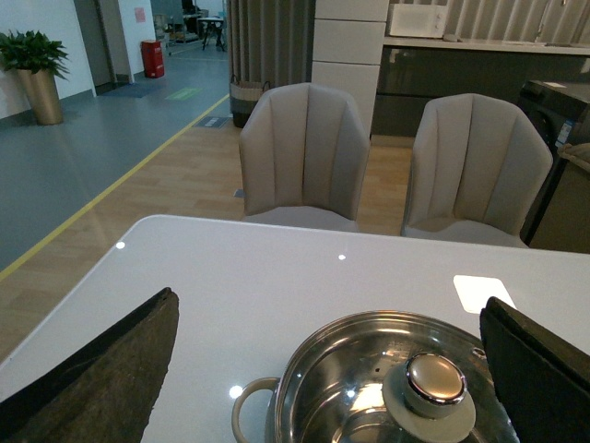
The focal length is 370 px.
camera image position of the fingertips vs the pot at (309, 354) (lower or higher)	higher
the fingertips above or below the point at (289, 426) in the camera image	above
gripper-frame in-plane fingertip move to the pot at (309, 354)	right by 1 cm, then down by 22 cm
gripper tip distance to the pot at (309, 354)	28 cm
